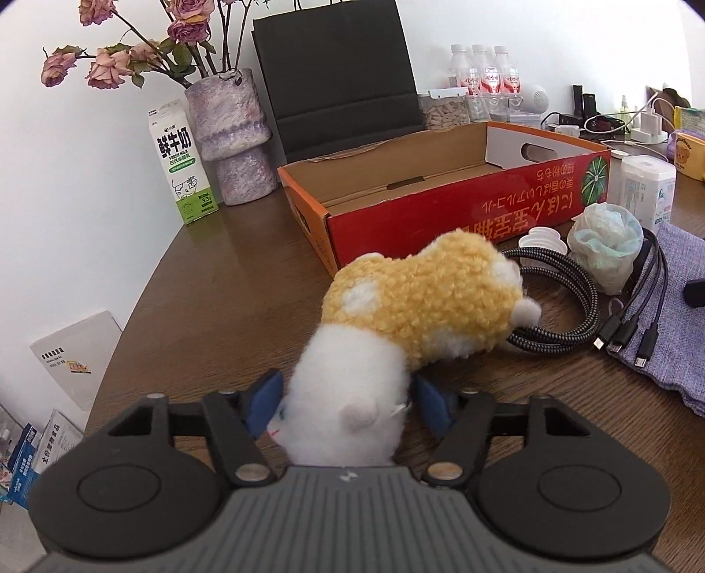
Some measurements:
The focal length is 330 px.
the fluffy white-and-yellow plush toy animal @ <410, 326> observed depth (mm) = 131
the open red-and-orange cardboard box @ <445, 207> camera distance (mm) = 218
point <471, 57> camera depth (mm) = 549
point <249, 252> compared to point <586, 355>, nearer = point <586, 355>
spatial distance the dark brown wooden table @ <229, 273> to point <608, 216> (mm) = 346
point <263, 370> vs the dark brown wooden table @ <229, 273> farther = dark brown wooden table @ <229, 273>
